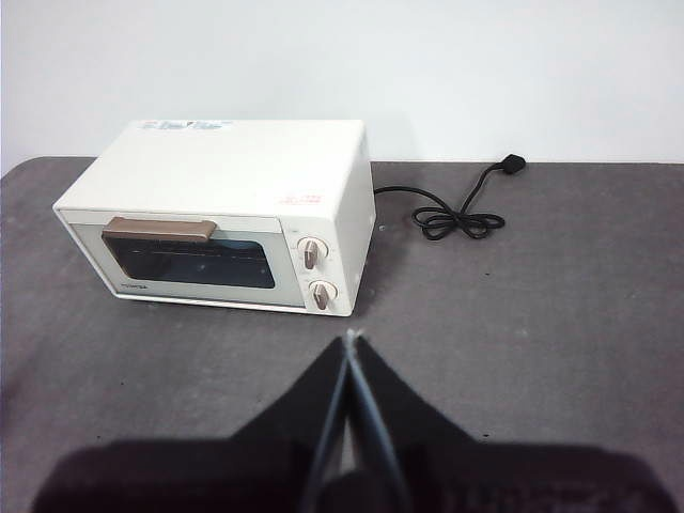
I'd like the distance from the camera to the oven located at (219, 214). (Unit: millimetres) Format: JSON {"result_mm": 543}
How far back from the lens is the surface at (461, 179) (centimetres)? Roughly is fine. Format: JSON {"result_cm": 88}
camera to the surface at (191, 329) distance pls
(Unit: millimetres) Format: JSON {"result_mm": 688}
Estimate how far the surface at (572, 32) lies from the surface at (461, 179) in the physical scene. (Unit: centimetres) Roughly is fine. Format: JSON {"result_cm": 28}
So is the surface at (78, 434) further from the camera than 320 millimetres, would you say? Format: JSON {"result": true}
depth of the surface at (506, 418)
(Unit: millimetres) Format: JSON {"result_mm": 559}
